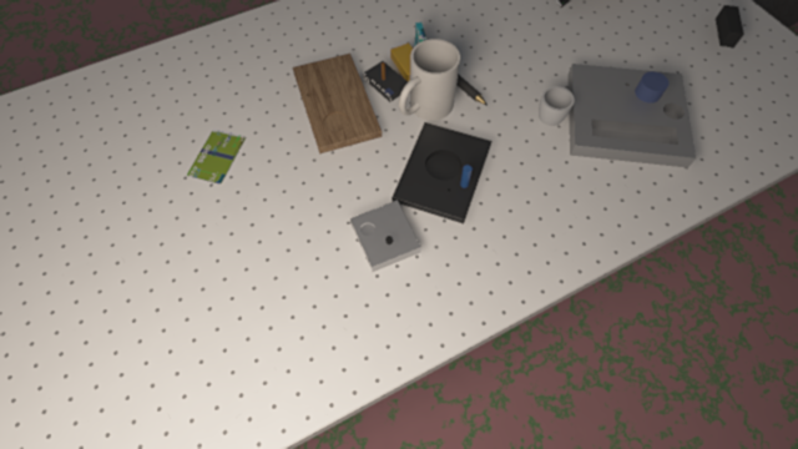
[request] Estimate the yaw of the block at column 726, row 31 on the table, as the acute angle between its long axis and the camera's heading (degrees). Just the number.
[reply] 11
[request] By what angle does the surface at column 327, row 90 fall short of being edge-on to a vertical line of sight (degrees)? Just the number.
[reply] 90
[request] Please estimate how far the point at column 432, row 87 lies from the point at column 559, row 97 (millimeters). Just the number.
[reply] 197
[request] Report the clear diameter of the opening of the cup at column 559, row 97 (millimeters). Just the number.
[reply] 39
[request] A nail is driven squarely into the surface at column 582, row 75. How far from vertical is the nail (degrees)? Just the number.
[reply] 0
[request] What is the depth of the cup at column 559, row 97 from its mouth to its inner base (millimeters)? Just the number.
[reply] 37
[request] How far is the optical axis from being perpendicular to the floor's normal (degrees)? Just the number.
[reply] 62
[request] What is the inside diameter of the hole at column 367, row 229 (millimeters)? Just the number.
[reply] 19
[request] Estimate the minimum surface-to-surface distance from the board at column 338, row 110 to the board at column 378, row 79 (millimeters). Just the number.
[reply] 6
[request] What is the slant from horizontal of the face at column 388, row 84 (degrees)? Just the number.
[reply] 2
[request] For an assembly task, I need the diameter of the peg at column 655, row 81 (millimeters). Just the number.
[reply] 38
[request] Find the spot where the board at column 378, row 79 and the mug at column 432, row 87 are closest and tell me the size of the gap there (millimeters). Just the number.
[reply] 10
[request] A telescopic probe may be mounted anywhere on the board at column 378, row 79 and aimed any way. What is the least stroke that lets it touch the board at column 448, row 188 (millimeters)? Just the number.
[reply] 69
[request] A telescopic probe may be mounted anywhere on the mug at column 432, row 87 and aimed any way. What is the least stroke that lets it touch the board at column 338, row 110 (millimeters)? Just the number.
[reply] 37
